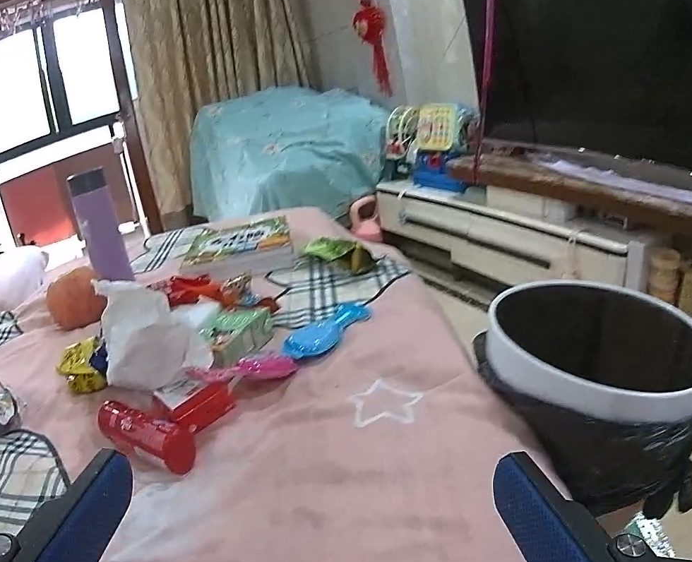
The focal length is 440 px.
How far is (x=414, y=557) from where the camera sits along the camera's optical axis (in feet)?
0.61

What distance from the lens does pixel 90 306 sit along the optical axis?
50.2 centimetres

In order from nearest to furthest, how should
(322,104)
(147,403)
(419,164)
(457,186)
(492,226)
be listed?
1. (147,403)
2. (492,226)
3. (457,186)
4. (419,164)
5. (322,104)

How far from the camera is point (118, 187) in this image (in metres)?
3.48

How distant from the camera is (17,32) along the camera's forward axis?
2508 mm

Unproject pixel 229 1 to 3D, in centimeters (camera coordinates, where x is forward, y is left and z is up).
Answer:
(221.9, 66.4, 175.0)

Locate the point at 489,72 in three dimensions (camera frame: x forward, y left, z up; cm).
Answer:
(125.2, -47.4, 68.7)

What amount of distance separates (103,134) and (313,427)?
4.00 m

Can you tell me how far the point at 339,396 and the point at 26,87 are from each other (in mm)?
4189

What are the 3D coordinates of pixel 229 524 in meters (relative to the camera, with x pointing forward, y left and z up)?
(0.213, 0.065, -0.138)

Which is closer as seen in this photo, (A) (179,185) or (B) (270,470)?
(B) (270,470)

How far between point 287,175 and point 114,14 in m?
1.71

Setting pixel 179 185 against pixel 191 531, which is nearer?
pixel 191 531

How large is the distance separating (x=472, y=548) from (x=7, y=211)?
13.784ft

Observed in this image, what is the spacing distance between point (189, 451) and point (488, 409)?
0.20 m

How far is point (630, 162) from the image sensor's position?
104.4cm

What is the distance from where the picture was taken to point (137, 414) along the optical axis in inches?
10.62

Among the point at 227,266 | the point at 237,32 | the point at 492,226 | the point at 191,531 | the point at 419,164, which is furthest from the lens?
the point at 237,32

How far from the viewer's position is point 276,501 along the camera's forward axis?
0.23m

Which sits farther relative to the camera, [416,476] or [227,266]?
[227,266]

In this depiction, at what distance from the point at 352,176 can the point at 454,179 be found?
54.9 centimetres

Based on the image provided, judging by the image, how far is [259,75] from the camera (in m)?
2.50

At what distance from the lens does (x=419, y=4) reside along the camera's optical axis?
1.73 m
